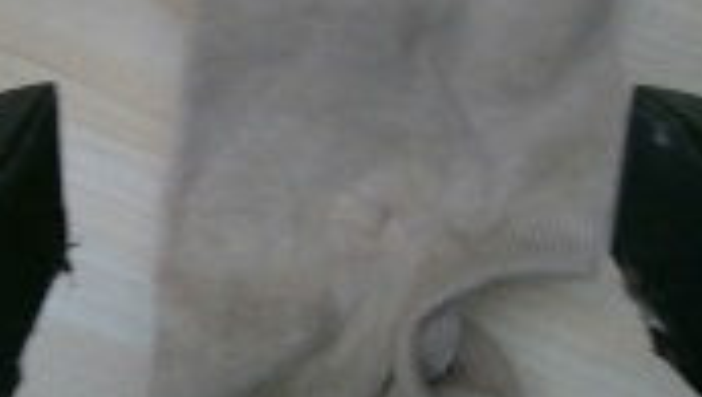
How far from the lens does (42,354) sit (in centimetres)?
18.0

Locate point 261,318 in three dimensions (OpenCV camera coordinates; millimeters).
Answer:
(-18, 23, 178)

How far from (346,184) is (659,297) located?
3.41 inches

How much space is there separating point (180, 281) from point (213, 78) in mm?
41

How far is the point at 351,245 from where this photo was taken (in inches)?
6.91

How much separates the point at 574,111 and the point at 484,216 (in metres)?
0.026

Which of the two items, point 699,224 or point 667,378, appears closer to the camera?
point 699,224

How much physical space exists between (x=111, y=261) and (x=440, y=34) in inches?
3.13

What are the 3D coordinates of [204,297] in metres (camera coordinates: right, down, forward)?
(-0.029, 0.020, 0.178)

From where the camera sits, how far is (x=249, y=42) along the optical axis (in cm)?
17.1

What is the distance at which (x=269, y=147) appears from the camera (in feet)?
0.570

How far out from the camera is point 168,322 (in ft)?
0.585

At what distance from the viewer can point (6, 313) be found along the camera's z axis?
8.0 centimetres

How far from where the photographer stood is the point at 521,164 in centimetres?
17.3

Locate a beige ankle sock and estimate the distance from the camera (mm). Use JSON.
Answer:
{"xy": [399, 70], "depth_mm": 171}

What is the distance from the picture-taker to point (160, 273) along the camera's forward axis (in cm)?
17.7

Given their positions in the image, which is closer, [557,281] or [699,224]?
[699,224]
